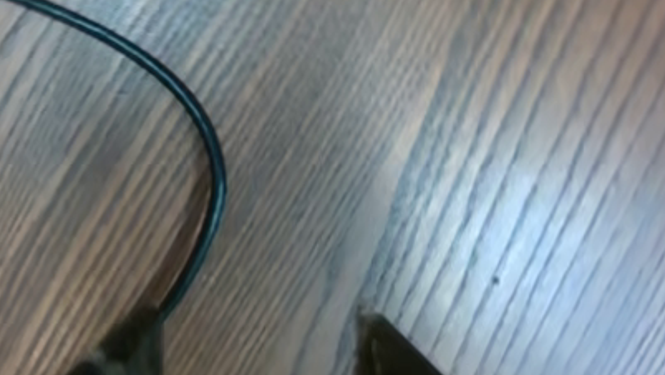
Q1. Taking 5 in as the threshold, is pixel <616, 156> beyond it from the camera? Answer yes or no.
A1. yes

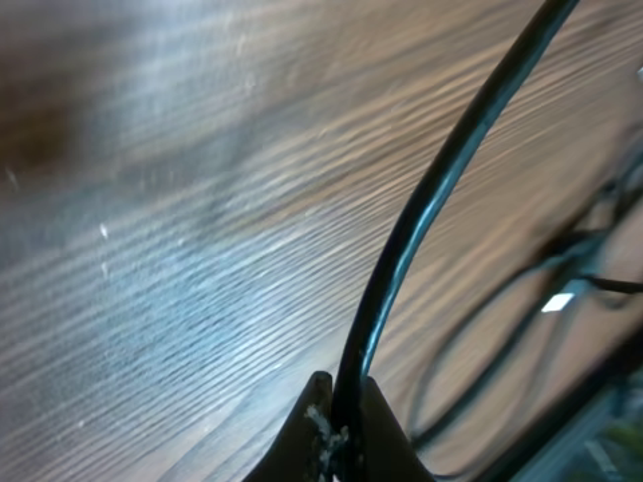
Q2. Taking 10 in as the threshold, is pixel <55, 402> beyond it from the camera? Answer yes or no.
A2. no

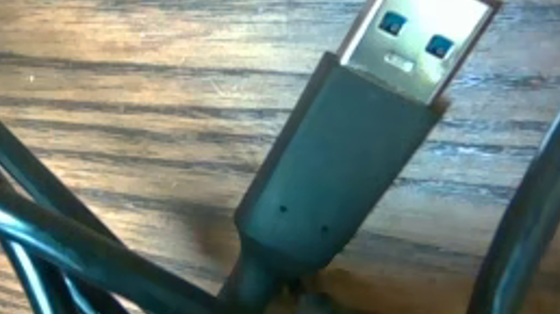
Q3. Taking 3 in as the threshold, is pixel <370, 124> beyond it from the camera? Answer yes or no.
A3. yes

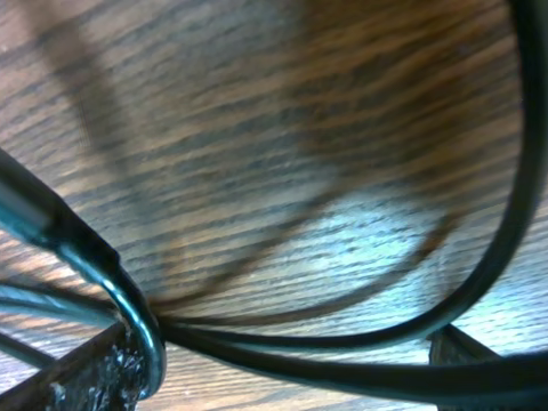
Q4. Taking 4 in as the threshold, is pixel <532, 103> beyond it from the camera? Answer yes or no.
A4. no

